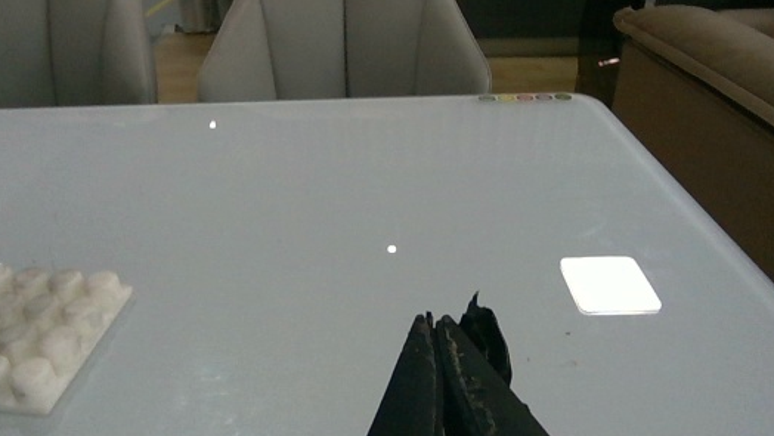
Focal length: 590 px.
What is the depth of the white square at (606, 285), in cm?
51.2
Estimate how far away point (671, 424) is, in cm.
38.8
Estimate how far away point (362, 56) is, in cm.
101.5
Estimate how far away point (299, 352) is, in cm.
44.5
